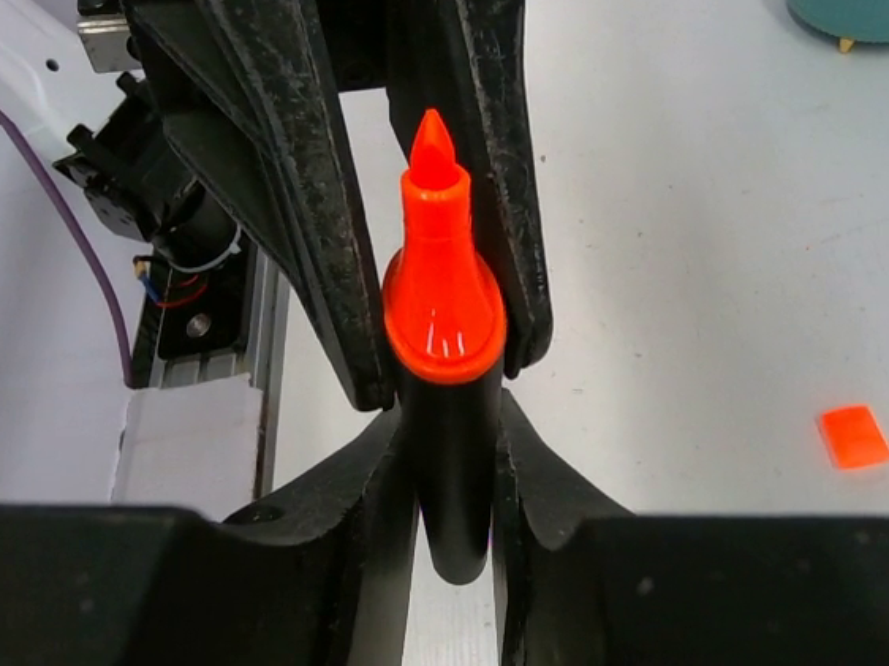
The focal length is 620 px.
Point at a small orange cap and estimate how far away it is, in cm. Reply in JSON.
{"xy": [851, 431], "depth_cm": 33.5}
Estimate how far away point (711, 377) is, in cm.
37.6
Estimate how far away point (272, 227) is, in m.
0.109
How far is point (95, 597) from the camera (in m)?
0.031
